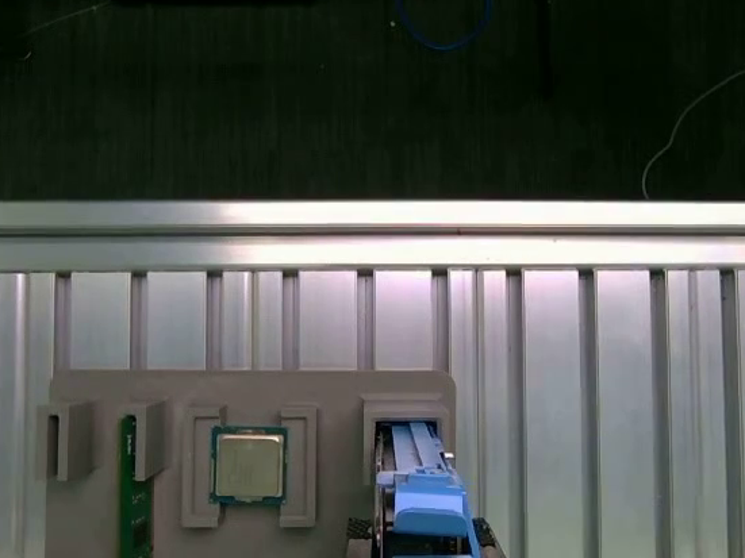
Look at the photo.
### What's the actual width across the processor chip, in cm? Just the number.
3.5

